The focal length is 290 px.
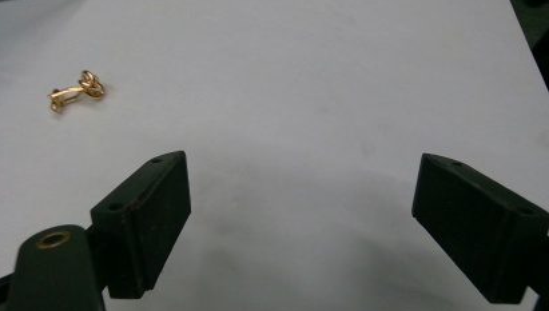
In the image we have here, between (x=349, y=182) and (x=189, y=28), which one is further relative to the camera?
(x=189, y=28)

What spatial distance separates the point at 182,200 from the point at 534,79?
8.32 inches

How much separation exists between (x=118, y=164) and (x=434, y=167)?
12.6 cm

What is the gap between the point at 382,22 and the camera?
0.20 metres

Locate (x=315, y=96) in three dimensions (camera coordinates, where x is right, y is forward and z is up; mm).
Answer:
(23, 158, 32)

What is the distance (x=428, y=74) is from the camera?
172mm

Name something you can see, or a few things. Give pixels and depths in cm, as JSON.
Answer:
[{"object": "gold cufflink", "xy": [76, 91], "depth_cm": 14.8}]

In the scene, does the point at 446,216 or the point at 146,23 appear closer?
the point at 446,216

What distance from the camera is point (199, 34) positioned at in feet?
0.61

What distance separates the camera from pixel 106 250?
0.06 meters

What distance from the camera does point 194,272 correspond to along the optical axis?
105 mm

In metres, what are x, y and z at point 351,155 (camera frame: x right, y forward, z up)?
(0.037, 0.137, 0.000)

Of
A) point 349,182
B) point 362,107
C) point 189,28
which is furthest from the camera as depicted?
point 189,28

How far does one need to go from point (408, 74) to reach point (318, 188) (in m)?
0.10

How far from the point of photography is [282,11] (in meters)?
0.21

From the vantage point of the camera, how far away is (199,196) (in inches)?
4.82

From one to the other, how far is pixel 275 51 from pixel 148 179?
0.13 metres

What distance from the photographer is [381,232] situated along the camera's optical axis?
116 mm
